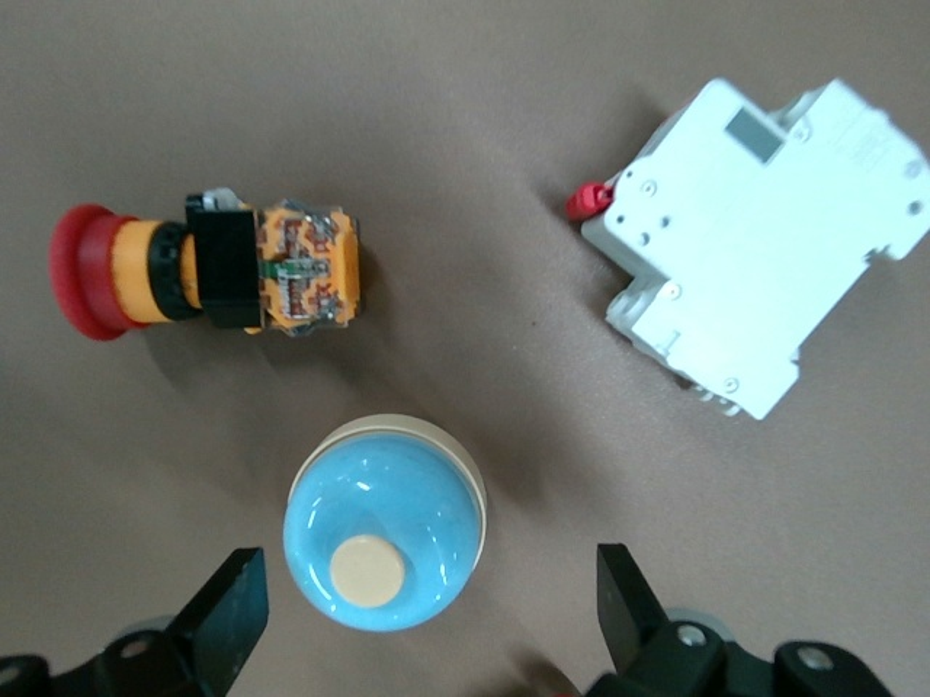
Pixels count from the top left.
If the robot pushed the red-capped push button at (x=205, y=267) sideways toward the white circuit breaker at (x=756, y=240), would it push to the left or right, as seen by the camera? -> right
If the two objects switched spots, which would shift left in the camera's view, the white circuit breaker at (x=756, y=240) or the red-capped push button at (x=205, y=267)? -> the white circuit breaker
